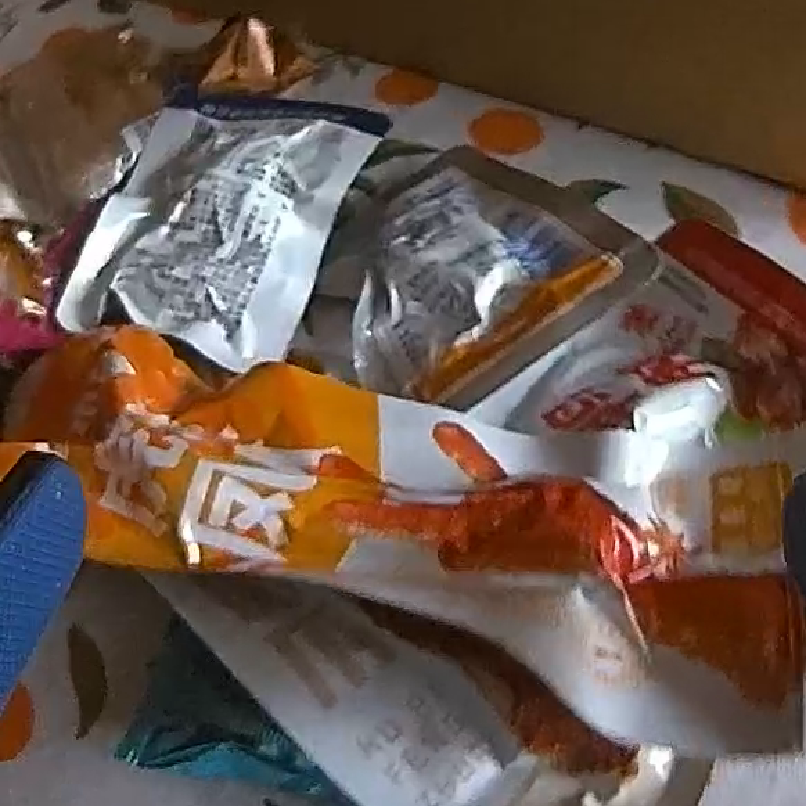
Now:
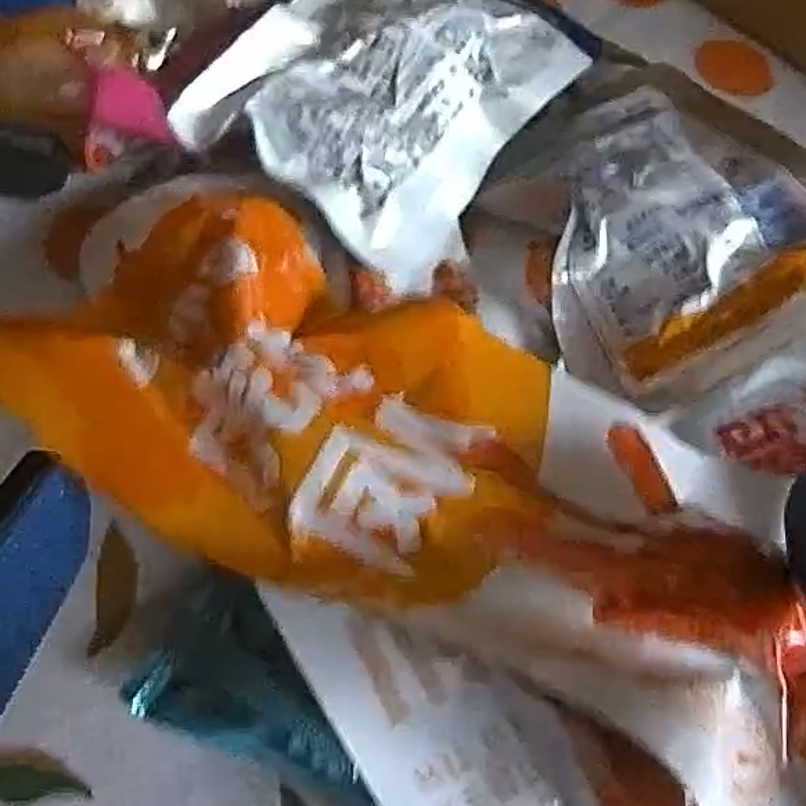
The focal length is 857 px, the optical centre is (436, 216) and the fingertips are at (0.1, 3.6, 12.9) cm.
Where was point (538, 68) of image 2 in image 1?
[332, 164]
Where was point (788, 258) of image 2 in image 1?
[546, 284]
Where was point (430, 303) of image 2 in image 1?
[271, 365]
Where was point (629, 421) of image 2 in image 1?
[450, 421]
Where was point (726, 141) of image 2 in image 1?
[507, 199]
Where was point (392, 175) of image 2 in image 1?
[239, 297]
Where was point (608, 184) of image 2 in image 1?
[396, 252]
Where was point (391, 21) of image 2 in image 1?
[200, 174]
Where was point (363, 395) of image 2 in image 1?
[226, 440]
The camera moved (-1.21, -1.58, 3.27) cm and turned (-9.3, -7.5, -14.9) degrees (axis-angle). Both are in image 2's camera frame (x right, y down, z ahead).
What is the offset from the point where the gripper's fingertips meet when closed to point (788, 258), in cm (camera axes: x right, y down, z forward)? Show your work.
In image 1: (546, 284)
Lens distortion: too large to triangulate
Depth by eye: about 14.3 cm
Right of the camera: about 6.3 cm
Down from the camera: about 0.7 cm
Offset = (right, down, depth) - fingertips = (6.3, 0.7, 14.3) - (0.1, 3.6, 12.9) = (6.2, -2.9, 1.4) cm
Is that point where the fingertips would close? no
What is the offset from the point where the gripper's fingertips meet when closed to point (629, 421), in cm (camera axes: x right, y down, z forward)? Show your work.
In image 1: (450, 421)
Lens distortion: small
With the camera's turn undone = (450, 421) rotated by (9.3, 7.5, 14.9) degrees = (526, 292)
Disparity in y = 292 - 421 = -129 px
Pixels from centre = 292 - 216 = 76 px
Depth = (focal length * move down - pixels from centre * move ahead) / disparity = (857 * (-1.58) - 76 * 3.27) / (-129) = (-1354.06 - 248.52) / (-129) = -1602.58 / (-129) = 12.4 cm
Right of the camera: about 2.9 cm
Down from the camera: about 3.1 cm
Offset = (right, down, depth) - fingertips = (2.9, 3.1, 12.4) - (0.1, 3.6, 12.9) = (2.8, -0.5, -0.5) cm
Is that point where the fingertips would close? maybe
